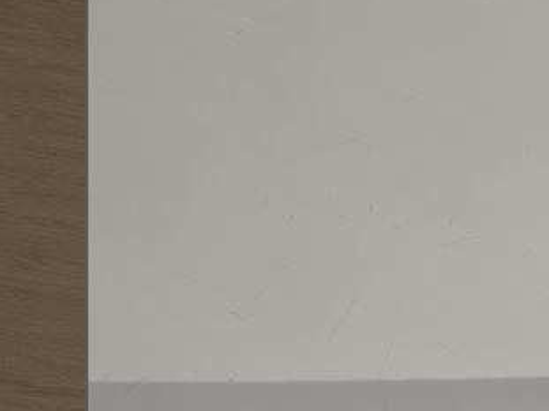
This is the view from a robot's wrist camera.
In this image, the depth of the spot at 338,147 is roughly 452 mm.
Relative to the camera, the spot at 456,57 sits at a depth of 430 mm.
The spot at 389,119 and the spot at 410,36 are 39 mm apart.
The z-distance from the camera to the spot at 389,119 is 444 mm.
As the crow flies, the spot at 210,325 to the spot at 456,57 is 183 mm.
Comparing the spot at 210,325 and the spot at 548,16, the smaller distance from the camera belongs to the spot at 548,16.
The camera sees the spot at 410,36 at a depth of 432 mm.
